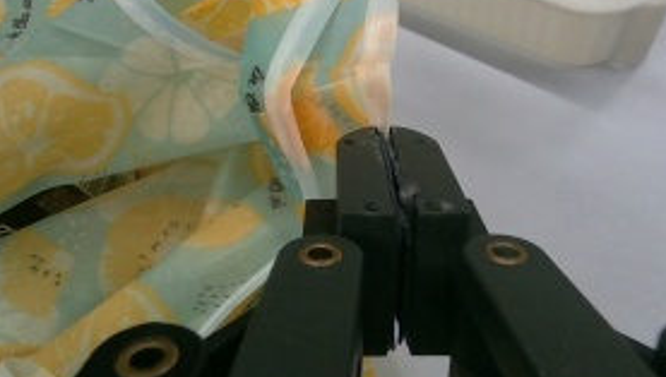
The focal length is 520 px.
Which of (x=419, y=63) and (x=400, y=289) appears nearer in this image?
(x=400, y=289)

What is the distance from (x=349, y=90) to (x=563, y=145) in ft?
0.415

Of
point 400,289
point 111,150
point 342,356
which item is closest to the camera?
point 342,356

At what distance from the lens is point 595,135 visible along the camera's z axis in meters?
0.203

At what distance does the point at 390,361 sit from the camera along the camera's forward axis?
182 mm

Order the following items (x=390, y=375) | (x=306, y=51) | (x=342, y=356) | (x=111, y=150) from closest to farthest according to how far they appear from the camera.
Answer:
(x=342, y=356) < (x=306, y=51) < (x=111, y=150) < (x=390, y=375)

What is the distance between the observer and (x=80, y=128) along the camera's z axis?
0.501 feet

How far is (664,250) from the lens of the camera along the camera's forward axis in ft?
0.582

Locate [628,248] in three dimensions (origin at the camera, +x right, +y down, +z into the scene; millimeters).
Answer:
(104, 21, 180)

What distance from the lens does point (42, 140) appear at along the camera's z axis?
0.495 feet

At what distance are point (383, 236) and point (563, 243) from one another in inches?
5.18

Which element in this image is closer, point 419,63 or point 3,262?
point 3,262

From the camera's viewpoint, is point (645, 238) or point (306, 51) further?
point (645, 238)

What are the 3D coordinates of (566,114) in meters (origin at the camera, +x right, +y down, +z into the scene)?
(0.096, -0.031, 0.210)

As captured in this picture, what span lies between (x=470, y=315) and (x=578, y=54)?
177mm

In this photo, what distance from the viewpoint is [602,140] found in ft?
0.662

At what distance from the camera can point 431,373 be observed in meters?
0.178

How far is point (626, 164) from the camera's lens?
0.640 ft

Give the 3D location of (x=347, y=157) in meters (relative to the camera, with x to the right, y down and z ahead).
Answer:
(0.003, -0.006, 0.098)

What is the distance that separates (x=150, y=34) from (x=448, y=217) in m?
0.096

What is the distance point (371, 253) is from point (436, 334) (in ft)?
0.055

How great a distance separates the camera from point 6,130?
14.0cm
